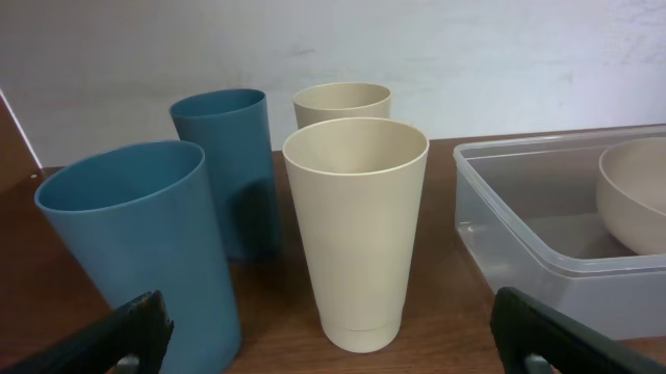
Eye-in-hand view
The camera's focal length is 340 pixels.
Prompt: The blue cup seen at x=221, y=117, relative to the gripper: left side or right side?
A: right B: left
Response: B: left

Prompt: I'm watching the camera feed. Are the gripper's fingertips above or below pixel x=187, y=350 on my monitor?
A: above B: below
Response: A: above

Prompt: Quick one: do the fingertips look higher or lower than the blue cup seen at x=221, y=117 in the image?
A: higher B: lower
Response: B: lower

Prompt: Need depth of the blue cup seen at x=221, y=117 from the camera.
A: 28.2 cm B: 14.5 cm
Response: A: 28.2 cm

